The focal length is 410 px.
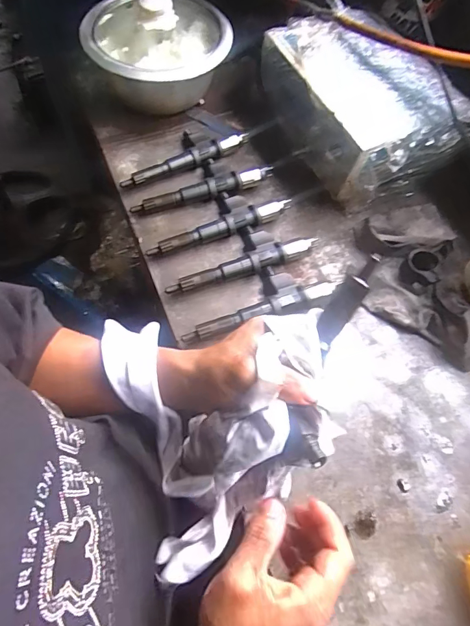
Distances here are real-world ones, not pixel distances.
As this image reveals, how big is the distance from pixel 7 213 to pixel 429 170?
1624mm

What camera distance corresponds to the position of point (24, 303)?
1.192 feet

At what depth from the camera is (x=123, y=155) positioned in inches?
23.27

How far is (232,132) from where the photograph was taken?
0.610m

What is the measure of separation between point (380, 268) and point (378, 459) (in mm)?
240

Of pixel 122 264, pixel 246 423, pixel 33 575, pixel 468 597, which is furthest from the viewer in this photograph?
pixel 122 264

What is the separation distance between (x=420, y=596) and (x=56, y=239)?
1.567 metres

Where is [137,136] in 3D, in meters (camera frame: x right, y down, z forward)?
(-0.155, -0.280, 0.607)

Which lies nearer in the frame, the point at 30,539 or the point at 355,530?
the point at 30,539

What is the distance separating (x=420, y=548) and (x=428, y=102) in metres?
0.525

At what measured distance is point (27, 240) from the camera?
1643mm

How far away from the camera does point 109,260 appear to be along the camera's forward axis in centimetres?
84.2

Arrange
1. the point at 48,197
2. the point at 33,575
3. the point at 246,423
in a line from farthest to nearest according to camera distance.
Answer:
the point at 48,197 > the point at 246,423 > the point at 33,575

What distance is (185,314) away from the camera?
506mm

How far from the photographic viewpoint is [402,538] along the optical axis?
1.470 ft

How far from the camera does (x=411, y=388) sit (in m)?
0.502

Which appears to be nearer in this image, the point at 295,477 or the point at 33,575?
the point at 33,575

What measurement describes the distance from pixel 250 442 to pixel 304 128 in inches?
17.74

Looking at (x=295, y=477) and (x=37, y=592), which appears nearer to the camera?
(x=37, y=592)

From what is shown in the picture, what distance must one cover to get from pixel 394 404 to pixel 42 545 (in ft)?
1.308

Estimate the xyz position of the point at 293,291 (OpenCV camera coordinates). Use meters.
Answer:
(0.071, -0.029, 0.509)

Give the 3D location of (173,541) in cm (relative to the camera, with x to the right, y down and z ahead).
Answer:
(-5.2, 18.6, 35.5)

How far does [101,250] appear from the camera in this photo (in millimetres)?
852
